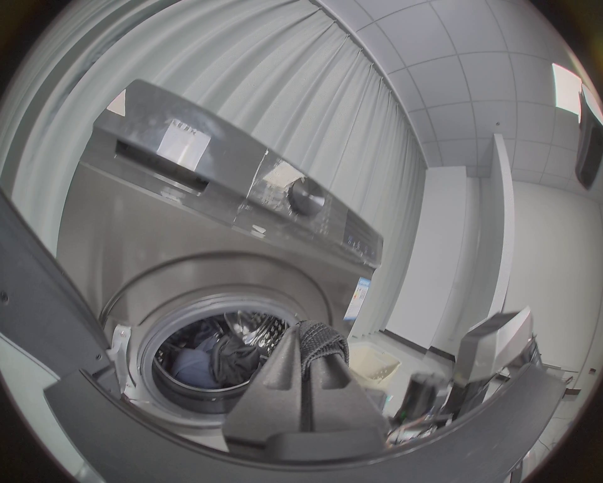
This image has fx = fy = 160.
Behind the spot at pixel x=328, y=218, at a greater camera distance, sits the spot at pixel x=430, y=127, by 53 inches.
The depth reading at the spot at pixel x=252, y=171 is 8 inches.
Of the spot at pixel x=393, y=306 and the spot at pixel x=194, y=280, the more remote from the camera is the spot at pixel x=393, y=306.
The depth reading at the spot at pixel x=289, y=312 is 11 inches.
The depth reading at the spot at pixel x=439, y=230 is 80 inches.
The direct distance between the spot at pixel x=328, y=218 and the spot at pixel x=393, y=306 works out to 99 inches.
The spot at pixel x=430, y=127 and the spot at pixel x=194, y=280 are 117 inches apart.
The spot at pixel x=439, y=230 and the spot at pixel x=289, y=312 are 110 inches apart.
